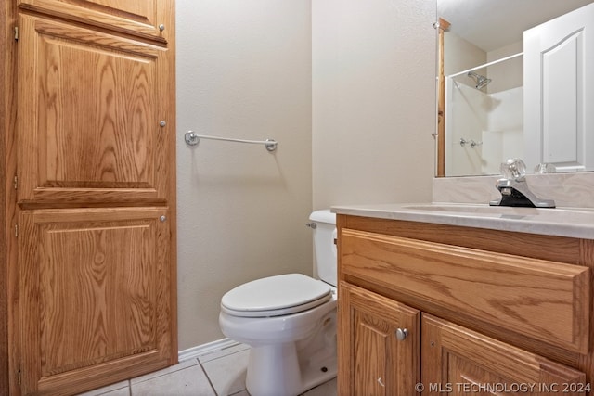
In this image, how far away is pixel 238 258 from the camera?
1.59 metres

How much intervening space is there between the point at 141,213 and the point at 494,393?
1.34 metres

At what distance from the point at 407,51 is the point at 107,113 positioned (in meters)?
1.32

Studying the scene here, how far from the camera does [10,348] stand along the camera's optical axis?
1077 mm

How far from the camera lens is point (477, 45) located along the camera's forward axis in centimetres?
108

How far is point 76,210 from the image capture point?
119 cm

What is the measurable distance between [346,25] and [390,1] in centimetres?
29

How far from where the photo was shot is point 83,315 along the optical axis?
1188 millimetres

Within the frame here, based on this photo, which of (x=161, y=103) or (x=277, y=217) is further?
(x=277, y=217)

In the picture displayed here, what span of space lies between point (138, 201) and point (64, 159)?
0.31 metres

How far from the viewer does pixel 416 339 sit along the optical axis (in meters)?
0.66

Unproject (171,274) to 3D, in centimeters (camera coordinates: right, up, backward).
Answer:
(-60, -37, -138)

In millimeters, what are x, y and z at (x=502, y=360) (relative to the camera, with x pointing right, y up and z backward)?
(368, -291, -519)

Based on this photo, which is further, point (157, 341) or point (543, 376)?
point (157, 341)

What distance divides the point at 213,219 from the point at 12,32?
41.2 inches

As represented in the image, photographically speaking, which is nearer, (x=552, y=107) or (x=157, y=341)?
(x=552, y=107)

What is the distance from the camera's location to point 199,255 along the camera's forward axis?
1474 millimetres

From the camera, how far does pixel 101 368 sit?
1229mm

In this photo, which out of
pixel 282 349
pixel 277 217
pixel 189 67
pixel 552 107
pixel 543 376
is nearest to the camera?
pixel 543 376

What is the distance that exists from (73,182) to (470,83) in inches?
63.6

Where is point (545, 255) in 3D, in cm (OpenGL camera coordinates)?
(41, -9, -47)

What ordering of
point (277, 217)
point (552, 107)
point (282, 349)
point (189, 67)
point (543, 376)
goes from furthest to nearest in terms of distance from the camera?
point (277, 217) → point (189, 67) → point (282, 349) → point (552, 107) → point (543, 376)

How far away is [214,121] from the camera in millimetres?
1509
